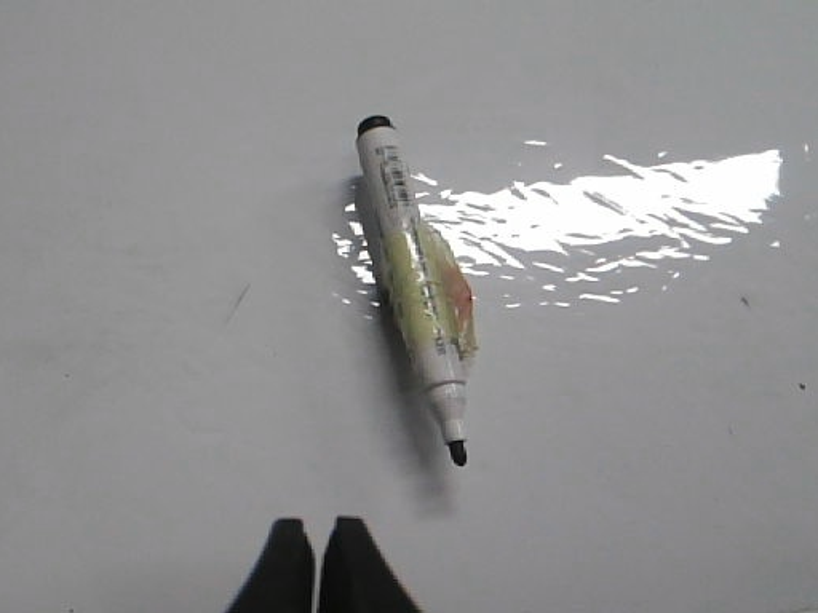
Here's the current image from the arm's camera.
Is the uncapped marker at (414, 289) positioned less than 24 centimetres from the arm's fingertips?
yes
